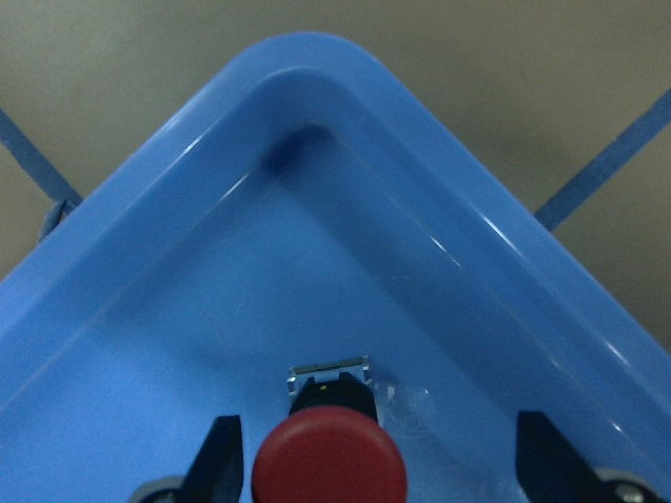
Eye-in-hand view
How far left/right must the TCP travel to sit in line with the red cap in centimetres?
left 1.4 centimeters
